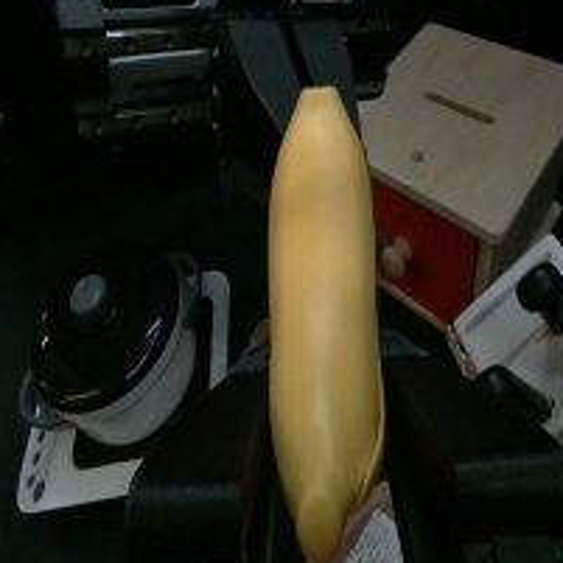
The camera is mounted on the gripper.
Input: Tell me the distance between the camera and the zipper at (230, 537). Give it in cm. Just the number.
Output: not in the image
